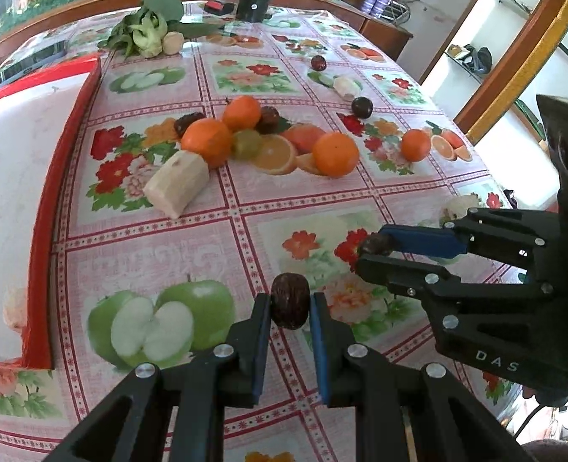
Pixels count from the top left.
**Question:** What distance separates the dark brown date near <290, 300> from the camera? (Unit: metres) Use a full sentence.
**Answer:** Looking through the camera, the dark brown date near <290, 300> is about 0.115 m away.

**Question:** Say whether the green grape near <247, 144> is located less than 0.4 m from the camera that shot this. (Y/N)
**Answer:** Y

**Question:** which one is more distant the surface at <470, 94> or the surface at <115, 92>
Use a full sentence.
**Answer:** Of the surface at <470, 94> and the surface at <115, 92>, the more distant from the viewpoint is the surface at <470, 94>.

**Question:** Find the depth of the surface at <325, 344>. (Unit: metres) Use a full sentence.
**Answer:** The range from the camera to the surface at <325, 344> is 0.082 m.

